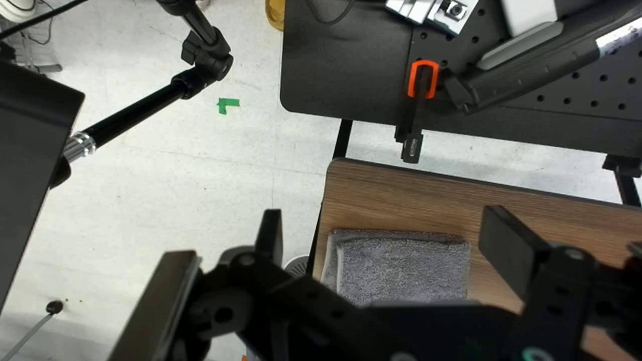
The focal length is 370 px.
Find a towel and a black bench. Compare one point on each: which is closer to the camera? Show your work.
Towel: pixel (403, 268), depth ≈ 47.1 cm
Black bench: pixel (346, 65), depth ≈ 41.9 cm
Compare the depths: 41.9 < 47.1
Closer to the camera: black bench
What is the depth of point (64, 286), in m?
1.705
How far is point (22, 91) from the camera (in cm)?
19.5
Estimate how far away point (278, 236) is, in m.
0.136
